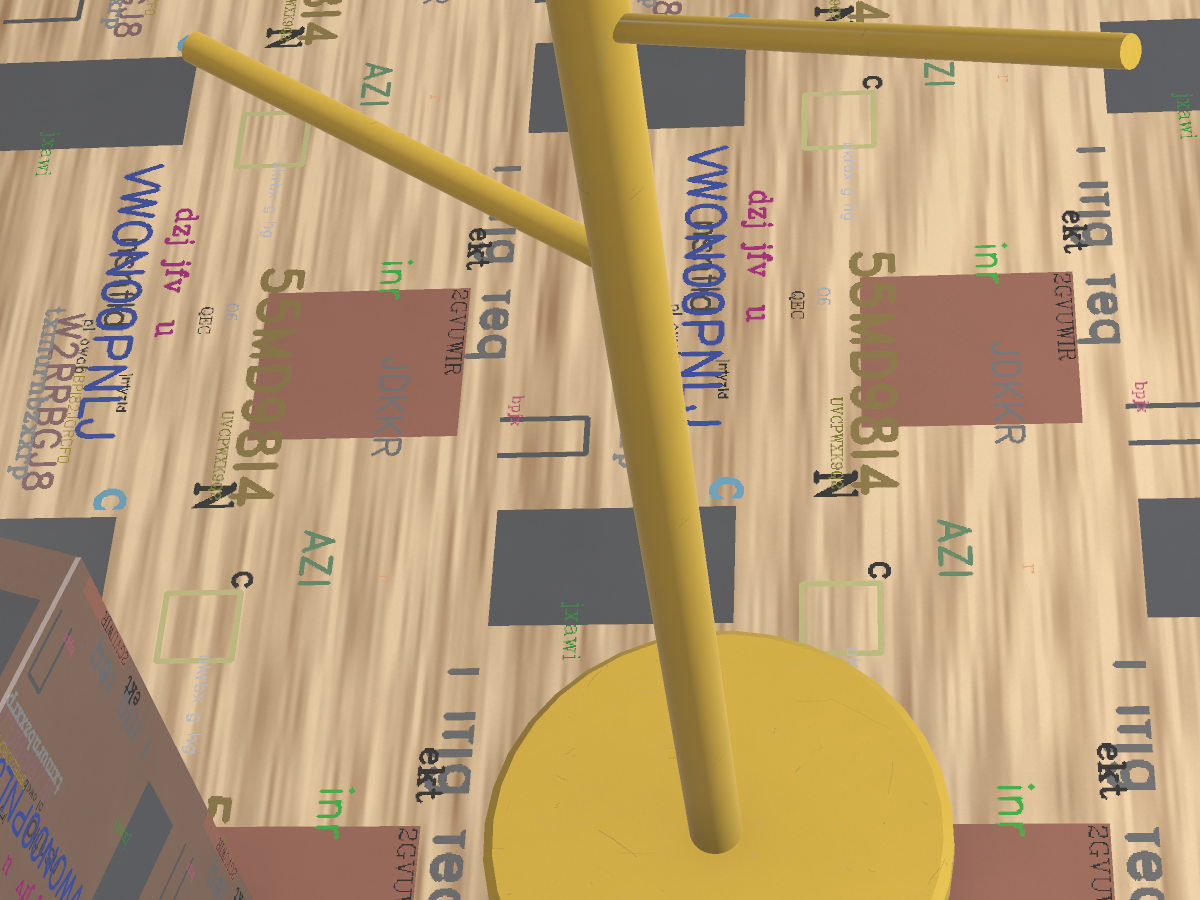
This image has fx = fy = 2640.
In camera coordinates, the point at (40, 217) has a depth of 93.0 centimeters.
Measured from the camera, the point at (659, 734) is 77.3 centimeters away.
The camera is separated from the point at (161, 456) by 86.6 centimeters.
